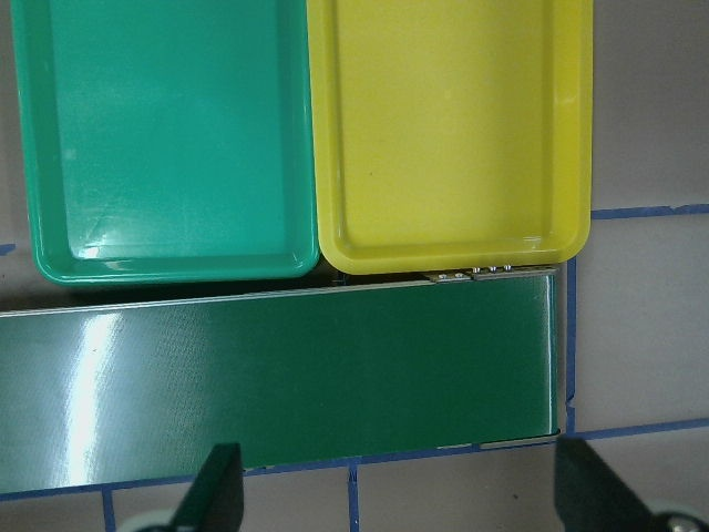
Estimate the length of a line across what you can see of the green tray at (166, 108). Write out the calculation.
True size ≈ 24.6 cm
Opposite edges: (24, 144), (310, 131)
Apparent size = √((310 − 24)² + (144 − 131)²) = 286 px
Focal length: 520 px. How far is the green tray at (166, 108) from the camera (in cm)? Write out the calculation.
Depth = focal length × true size / apparent size = 520 × 24.6 / 286 = 44.7 cm
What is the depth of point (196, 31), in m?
0.46
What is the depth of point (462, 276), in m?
0.45
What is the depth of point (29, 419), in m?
0.42
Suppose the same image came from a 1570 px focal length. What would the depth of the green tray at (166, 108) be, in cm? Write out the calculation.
Depth = focal length × true size / apparent size = 1570 × 24.6 / 286 = 135.0 cm
